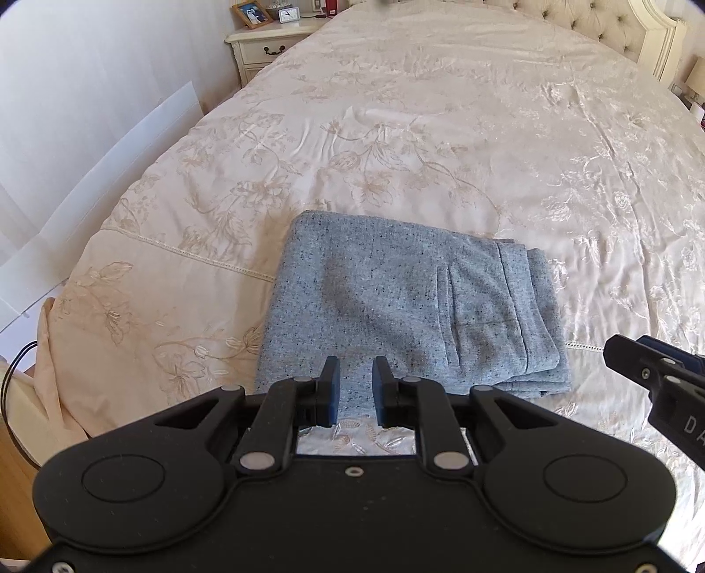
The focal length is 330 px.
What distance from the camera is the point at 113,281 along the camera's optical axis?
1.207 ft

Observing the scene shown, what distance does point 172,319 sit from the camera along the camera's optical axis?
0.344 m

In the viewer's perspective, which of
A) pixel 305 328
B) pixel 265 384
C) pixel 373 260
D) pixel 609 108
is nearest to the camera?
pixel 265 384

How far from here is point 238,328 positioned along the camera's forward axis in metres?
0.337

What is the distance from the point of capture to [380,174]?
455 millimetres

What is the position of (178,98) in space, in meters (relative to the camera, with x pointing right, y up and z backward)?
(-0.780, 0.840, -1.107)

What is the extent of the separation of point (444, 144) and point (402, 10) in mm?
1084

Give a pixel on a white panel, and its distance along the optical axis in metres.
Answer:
(132, 154), 0.984 metres

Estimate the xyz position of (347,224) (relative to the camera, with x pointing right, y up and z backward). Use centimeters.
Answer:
(-0.9, 7.1, -35.8)

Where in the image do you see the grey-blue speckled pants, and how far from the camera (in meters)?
[397,300], 0.314 meters

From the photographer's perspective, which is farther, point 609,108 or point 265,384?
point 609,108

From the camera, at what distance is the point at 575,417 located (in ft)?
0.884

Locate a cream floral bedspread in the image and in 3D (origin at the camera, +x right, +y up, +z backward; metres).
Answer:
[440,132], at (0.147, 0.272, -0.510)

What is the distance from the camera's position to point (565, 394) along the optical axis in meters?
0.282

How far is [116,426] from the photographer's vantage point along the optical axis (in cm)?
27.0

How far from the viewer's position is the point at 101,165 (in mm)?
860

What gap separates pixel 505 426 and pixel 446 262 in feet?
0.899

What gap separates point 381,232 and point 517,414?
0.286m

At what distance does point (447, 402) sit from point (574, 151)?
2.153ft

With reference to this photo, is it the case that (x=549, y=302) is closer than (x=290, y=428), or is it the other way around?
(x=290, y=428)
